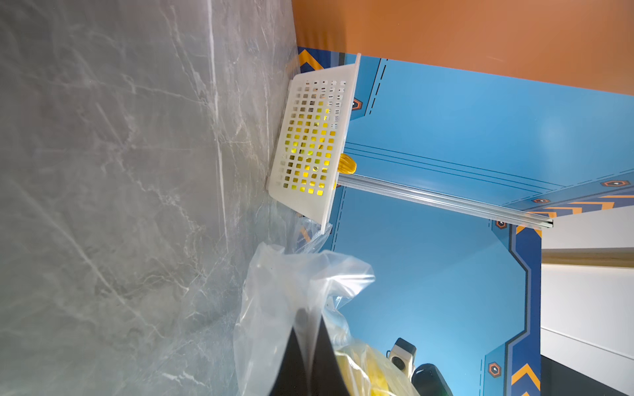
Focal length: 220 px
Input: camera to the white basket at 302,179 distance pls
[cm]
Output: 33.1 centimetres
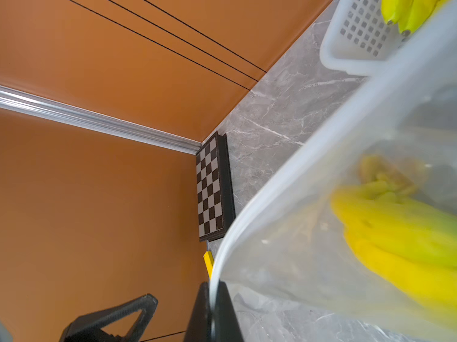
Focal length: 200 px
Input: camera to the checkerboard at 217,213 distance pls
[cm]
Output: 61.0 centimetres
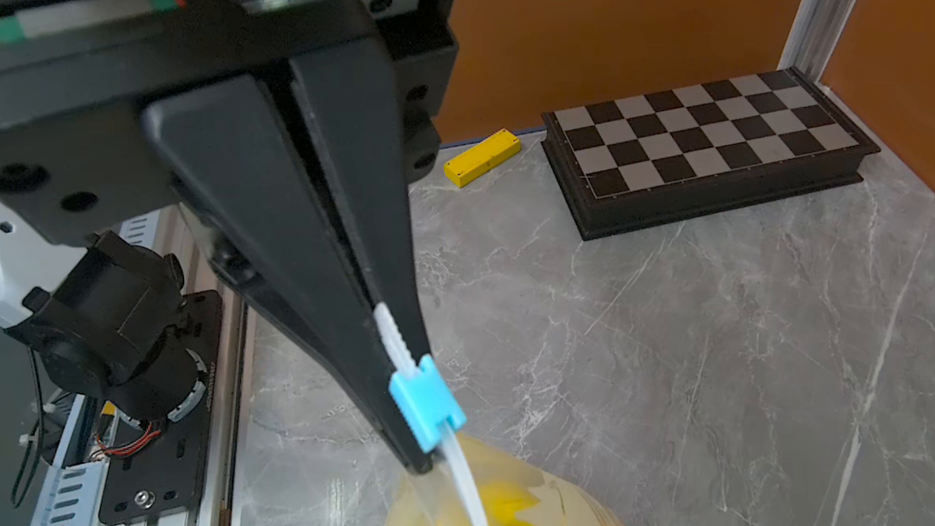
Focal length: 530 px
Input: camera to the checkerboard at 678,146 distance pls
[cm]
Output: 55.7 centimetres
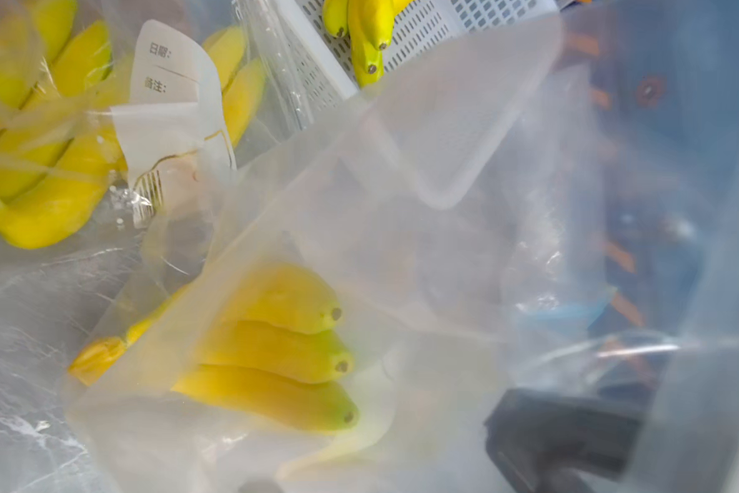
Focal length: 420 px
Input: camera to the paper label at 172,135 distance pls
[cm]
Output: 22.6 centimetres
